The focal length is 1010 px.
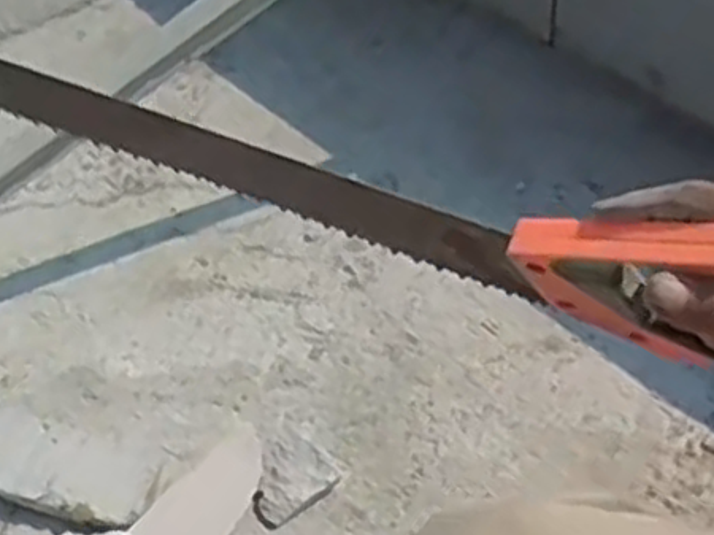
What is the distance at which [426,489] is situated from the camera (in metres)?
0.896

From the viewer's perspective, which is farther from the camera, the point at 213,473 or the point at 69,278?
the point at 69,278

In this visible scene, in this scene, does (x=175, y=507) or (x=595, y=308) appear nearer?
(x=595, y=308)

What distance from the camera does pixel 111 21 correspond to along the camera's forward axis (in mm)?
1349

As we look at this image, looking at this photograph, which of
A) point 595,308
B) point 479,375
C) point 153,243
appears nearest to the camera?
point 595,308

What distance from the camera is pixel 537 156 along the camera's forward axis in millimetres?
1168

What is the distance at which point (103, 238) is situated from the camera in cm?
111.0

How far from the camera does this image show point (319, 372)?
0.982 meters

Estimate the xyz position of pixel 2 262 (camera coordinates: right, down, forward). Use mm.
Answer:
(-384, -5, 1084)

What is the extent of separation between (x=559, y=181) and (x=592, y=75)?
15.7cm

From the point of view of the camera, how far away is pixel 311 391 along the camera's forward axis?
3.179 ft

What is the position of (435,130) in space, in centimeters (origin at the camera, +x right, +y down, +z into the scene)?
(9.2, -16.0, 118.4)

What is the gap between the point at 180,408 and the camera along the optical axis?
0.962 meters

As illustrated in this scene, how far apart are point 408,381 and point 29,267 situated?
433 mm

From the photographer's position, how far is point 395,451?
0.927 meters

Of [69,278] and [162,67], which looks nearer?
[162,67]

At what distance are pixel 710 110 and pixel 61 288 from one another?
28.71 inches

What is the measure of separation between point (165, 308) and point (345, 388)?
0.694 feet

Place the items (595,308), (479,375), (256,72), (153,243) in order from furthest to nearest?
(256,72)
(153,243)
(479,375)
(595,308)

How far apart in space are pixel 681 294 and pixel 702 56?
2.396 feet

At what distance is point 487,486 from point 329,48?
0.632 metres

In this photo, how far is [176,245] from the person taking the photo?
42.83 inches

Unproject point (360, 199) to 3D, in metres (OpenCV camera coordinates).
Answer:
(0.002, -0.036, 0.539)
